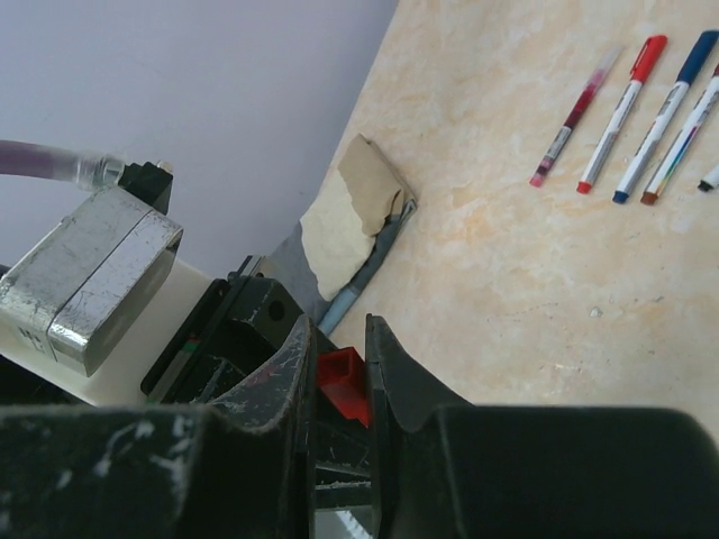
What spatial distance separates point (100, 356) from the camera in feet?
0.40

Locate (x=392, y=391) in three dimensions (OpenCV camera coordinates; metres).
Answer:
(0.007, 0.024, 0.089)

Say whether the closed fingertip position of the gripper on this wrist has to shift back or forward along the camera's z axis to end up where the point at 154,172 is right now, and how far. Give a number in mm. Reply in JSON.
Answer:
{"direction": "back", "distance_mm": 21}

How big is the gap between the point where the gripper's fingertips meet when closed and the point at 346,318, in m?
0.43

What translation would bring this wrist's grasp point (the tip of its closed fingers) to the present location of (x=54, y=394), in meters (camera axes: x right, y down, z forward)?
(-0.119, 0.029, 0.026)

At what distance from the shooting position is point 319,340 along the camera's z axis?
0.555 feet

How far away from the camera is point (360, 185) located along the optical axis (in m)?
0.59

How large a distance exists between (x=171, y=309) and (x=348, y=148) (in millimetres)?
549

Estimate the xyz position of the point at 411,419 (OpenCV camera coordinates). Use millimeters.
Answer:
(9, 24, 72)

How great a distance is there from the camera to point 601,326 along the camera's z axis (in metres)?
0.33

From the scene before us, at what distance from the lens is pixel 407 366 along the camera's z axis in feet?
0.34

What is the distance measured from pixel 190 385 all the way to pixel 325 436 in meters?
0.05

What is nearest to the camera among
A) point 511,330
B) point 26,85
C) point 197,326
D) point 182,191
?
point 197,326

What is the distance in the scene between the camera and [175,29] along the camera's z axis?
63.3 centimetres

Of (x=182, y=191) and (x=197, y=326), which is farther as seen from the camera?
(x=182, y=191)

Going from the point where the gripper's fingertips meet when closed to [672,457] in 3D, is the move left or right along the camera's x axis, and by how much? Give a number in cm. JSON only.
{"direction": "right", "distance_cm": 2.7}

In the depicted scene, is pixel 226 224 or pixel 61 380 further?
pixel 226 224

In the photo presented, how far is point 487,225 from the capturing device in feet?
1.47

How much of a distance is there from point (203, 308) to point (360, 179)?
0.46 metres

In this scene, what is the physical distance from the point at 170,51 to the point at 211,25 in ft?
0.25

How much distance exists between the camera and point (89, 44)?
583 mm

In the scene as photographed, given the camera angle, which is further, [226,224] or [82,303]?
[226,224]

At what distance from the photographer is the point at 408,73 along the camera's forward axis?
651 mm

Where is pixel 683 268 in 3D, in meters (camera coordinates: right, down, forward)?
(0.225, -0.003, 0.301)

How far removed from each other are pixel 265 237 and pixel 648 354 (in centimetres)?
61.7

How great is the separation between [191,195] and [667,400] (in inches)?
25.99

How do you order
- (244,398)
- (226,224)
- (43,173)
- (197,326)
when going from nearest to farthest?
1. (244,398)
2. (43,173)
3. (197,326)
4. (226,224)
